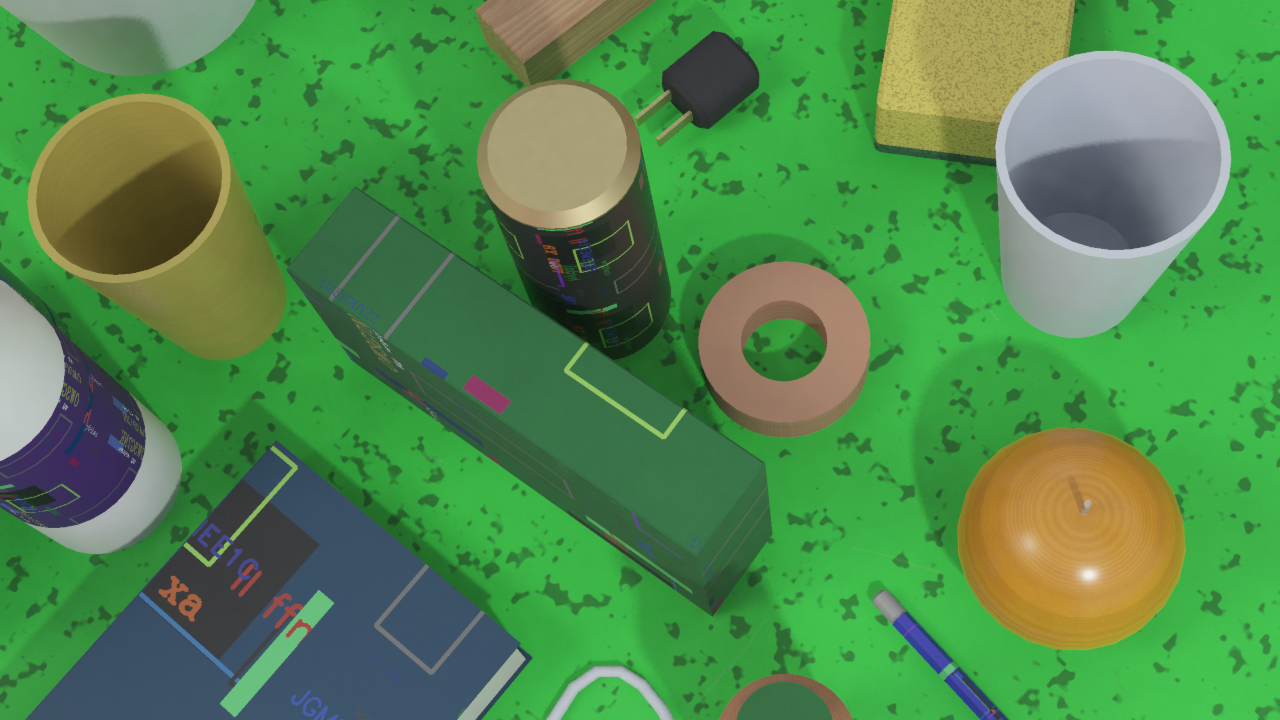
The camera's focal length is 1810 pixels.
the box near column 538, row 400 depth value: 59.1 centimetres.
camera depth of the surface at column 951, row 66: 67.8 centimetres.
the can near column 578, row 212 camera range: 57.0 centimetres.
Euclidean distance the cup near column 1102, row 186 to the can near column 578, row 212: 21.7 centimetres.
